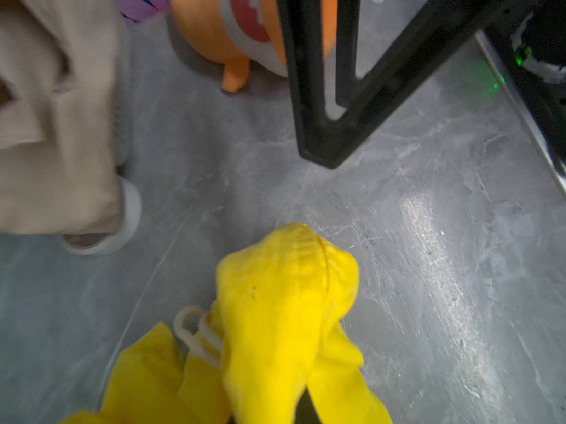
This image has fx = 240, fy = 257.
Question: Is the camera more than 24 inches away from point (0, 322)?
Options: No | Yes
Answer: No

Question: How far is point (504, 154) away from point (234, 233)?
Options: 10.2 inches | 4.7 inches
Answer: 10.2 inches

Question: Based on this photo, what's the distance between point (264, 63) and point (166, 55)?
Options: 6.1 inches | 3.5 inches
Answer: 6.1 inches

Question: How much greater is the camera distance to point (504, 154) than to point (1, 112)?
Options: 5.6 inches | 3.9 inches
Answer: 3.9 inches

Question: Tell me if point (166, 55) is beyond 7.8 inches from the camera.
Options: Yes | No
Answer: Yes

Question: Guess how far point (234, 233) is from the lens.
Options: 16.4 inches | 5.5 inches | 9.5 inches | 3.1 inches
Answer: 9.5 inches

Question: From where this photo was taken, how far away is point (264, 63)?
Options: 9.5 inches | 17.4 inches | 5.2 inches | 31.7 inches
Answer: 9.5 inches

